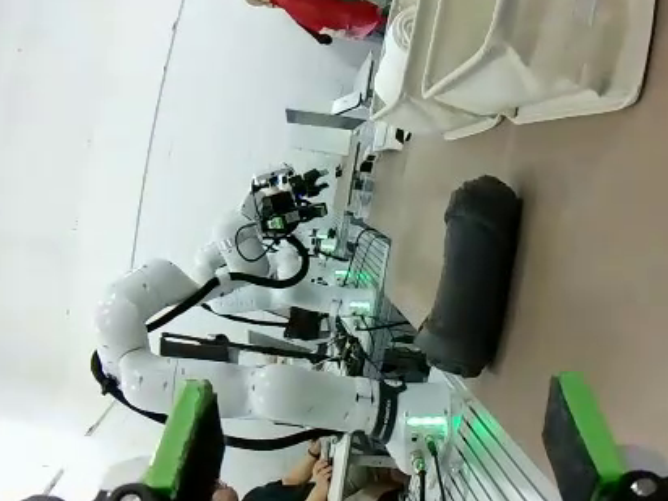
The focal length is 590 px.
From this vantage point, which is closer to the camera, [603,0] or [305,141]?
[603,0]

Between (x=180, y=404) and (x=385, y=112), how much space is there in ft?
2.37

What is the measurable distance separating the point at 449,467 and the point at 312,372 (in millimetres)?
321

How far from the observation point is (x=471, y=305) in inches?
22.96

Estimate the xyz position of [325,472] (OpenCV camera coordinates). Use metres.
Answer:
(-0.051, 0.947, 2.390)

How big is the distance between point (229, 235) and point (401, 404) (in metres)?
0.52

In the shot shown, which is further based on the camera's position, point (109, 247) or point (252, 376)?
point (109, 247)

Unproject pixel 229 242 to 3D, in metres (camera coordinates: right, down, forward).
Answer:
(-0.232, -0.017, 1.285)

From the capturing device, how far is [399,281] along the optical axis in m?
1.14

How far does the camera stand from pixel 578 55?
399mm

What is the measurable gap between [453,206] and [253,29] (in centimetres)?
481.0

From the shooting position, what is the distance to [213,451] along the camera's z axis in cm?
13.7

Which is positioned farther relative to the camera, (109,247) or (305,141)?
(305,141)

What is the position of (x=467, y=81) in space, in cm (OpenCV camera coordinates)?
(11.5, -14.7, 48.8)

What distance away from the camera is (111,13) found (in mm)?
4431

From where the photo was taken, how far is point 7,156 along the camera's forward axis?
4.29 m

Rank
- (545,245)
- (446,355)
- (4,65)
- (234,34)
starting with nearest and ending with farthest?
(545,245)
(446,355)
(4,65)
(234,34)

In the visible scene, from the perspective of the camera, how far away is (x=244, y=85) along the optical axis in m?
4.98

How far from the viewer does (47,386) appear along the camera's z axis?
4.54 meters

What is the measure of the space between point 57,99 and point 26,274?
4.751 ft

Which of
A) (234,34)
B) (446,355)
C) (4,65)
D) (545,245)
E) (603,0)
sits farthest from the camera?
(234,34)

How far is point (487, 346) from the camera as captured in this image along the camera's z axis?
0.59 meters

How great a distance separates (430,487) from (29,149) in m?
4.41
